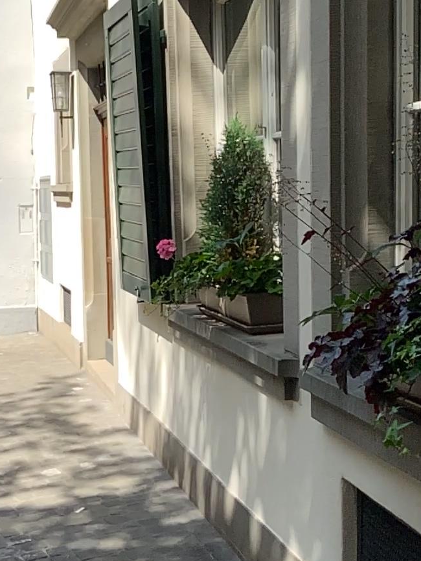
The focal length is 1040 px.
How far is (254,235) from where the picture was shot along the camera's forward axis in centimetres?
404

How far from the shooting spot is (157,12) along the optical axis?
495 centimetres

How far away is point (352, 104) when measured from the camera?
119 inches

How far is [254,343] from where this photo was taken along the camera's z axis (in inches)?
145

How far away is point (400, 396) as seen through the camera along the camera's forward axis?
242 cm

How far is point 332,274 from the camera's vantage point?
117 inches

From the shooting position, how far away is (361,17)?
298cm

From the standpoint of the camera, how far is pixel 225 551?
408 cm
